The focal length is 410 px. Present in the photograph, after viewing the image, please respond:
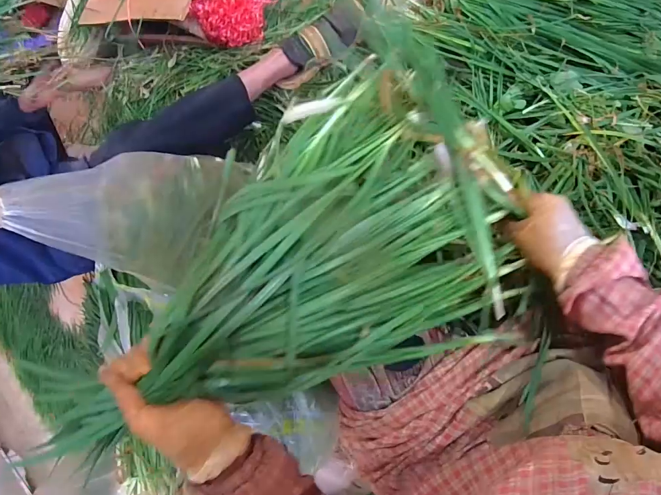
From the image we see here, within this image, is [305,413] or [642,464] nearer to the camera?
[642,464]

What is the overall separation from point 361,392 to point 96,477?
0.495 metres

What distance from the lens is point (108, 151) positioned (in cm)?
61.1

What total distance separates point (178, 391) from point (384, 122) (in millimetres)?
291

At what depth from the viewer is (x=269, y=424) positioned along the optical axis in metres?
0.547

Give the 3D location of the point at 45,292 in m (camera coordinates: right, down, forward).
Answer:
(-1.199, 0.157, 1.415)

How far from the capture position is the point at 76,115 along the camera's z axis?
1312 mm

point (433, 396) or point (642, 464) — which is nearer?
point (642, 464)

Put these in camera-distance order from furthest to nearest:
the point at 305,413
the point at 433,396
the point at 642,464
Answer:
the point at 305,413, the point at 433,396, the point at 642,464

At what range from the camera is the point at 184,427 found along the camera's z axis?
273 mm

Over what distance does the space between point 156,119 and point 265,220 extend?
432 millimetres

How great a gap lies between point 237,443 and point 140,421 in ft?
0.251

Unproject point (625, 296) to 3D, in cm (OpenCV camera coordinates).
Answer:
(22.8, 3.5, 26.0)

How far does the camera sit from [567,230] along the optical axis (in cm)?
30.9

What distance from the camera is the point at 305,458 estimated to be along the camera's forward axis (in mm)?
639

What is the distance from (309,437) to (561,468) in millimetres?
492

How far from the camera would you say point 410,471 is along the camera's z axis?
0.367 meters

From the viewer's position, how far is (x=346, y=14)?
82.3 centimetres

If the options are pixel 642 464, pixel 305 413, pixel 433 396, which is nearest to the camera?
pixel 642 464

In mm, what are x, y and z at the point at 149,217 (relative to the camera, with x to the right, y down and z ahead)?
(-227, -40, 480)

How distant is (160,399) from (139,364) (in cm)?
3.1

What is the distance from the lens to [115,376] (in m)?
0.278
